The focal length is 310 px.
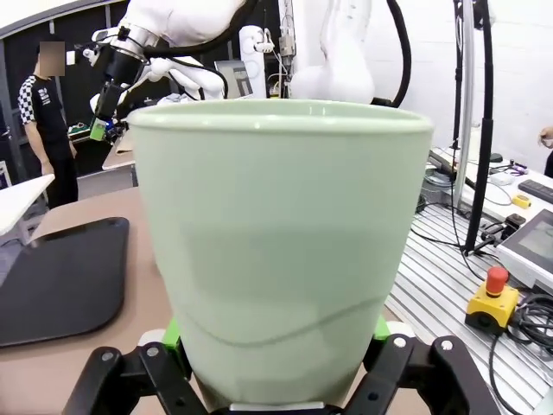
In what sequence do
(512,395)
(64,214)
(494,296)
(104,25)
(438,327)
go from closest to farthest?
(512,395)
(494,296)
(438,327)
(64,214)
(104,25)

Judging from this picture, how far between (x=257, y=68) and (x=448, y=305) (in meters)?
3.150

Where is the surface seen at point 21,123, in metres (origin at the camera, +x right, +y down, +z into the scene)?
(-3.549, -1.247, 3.194)

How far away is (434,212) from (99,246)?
855 millimetres

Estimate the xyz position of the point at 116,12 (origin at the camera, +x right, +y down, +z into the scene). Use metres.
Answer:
(-2.144, -2.689, 3.206)

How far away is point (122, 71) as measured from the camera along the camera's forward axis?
1.527 feet

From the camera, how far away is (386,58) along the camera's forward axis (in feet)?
9.360

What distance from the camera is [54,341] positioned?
30.7 centimetres

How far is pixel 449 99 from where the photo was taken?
7.535 feet

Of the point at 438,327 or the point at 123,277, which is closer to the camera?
the point at 123,277

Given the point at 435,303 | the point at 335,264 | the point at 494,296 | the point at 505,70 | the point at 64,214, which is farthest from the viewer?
the point at 505,70

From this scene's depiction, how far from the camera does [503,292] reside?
0.425m

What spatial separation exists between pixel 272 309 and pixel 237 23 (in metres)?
0.514

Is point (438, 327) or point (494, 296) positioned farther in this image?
point (438, 327)

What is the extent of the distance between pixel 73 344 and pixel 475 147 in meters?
1.281

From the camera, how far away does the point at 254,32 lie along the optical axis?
3.037 m

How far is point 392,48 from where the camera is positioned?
2732mm

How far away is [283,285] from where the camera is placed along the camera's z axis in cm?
6.6

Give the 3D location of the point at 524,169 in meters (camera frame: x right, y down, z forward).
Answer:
(0.965, -0.166, 0.936)

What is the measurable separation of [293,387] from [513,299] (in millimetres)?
522

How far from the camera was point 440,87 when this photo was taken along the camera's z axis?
234.5cm

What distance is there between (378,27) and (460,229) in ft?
9.693

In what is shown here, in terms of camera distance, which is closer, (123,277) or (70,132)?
(123,277)
